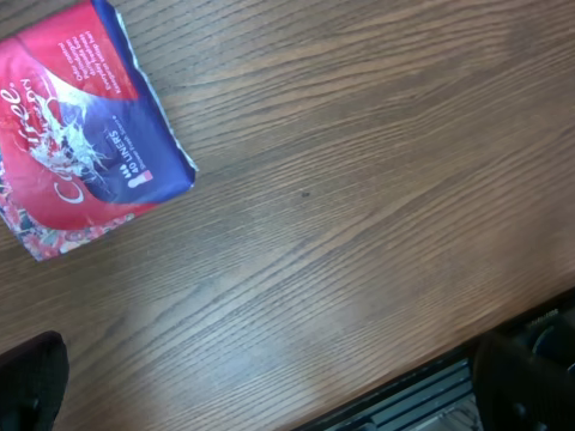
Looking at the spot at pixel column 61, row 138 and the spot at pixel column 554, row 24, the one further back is the spot at pixel column 554, row 24.
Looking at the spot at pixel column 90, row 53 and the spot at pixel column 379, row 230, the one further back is the spot at pixel column 379, row 230.
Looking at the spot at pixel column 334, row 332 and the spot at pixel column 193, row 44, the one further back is the spot at pixel column 334, row 332.
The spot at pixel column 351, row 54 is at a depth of 333 millimeters.
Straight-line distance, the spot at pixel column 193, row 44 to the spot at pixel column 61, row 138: 124 millimeters.
